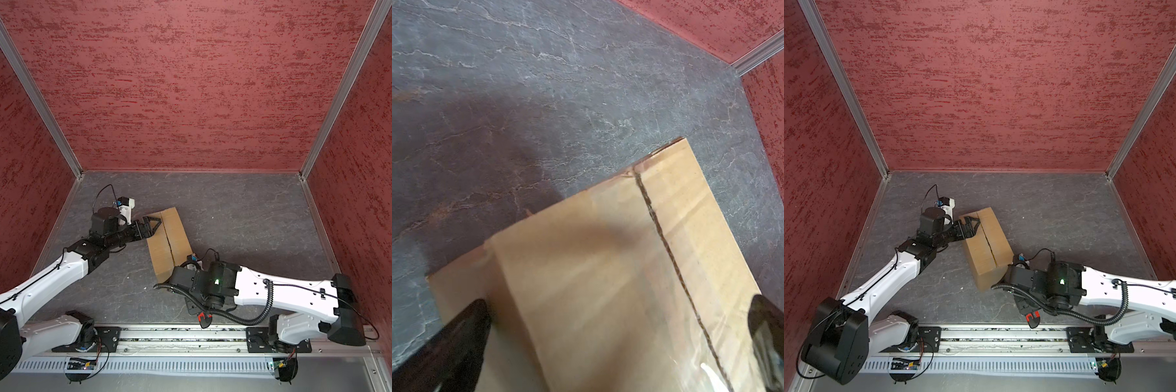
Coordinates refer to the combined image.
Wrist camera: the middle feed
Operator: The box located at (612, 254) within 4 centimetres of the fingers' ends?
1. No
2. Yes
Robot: 2
